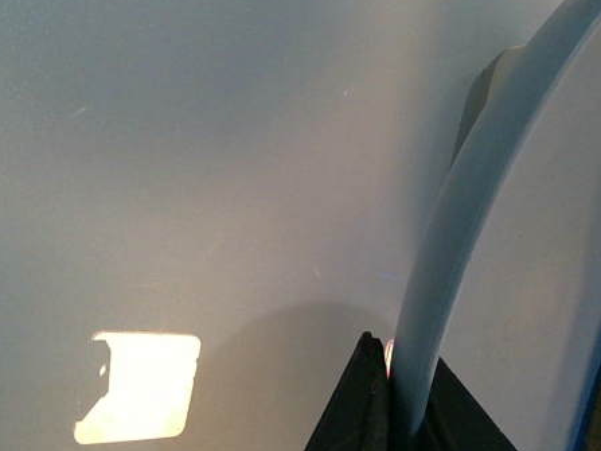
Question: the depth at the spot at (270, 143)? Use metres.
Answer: 0.343 m

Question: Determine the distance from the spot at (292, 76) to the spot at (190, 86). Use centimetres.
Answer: 6.9 cm

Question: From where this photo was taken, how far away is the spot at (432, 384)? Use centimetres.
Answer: 8.1 cm

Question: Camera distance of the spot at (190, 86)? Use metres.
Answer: 0.316 m

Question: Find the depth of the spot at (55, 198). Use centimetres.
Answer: 28.2 cm

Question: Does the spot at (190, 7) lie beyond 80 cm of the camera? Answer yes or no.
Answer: No

